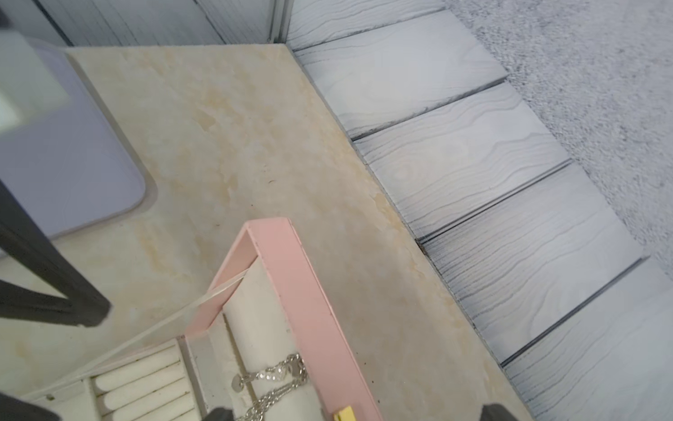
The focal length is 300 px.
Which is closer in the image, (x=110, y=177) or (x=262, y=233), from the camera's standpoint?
(x=262, y=233)

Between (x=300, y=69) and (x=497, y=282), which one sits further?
(x=300, y=69)

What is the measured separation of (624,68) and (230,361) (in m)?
0.459

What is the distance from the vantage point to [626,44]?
295mm

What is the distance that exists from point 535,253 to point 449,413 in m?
0.232

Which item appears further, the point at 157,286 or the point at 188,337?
the point at 157,286

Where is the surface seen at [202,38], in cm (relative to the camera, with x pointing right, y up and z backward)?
(-23.4, 28.2, -58.0)

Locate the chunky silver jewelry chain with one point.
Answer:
(274, 375)

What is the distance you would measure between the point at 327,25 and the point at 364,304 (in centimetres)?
45.0

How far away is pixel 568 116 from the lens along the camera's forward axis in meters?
0.351

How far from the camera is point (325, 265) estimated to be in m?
0.427

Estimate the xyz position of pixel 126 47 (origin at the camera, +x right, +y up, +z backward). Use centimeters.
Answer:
(-31.7, 22.8, -50.4)

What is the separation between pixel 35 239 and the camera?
0.150m

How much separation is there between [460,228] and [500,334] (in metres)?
0.159

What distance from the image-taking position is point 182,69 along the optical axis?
0.520 metres

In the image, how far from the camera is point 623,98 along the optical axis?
307 mm

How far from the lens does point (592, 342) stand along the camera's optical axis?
13.73 inches

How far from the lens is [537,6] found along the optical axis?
0.350 meters
